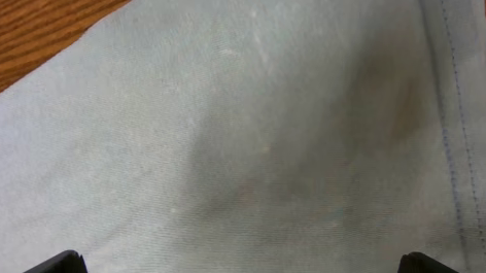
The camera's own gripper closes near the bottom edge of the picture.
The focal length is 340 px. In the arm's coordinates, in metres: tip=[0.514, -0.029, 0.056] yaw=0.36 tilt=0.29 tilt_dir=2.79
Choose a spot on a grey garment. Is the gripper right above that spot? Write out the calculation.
Grey garment: pixel (261, 141)
Going straight down, the gripper lands at: (270, 194)
Error right in the image ≈ -0.005 m
Error up in the image ≈ 0.024 m
Image right, in the arm's axes = (cos(yaw), sin(yaw)) = (cos(0.36), sin(0.36)) = (0.936, 0.352)
Image up, in the arm's axes = (-sin(yaw), cos(yaw)) = (-0.352, 0.936)
Move = error right × image right + error up × image up = -0.005 × (0.936, 0.352) + 0.024 × (-0.352, 0.936) = (-0.013, 0.021) m
Goal = tip + move = (0.514, -0.029) + (-0.013, 0.021) = (0.501, -0.008) m
Length of the move = √((-0.013)² + 0.021²) = 0.025 m
Lined up (within 0.02 m)? 0.025 ≥ 0.02, so no
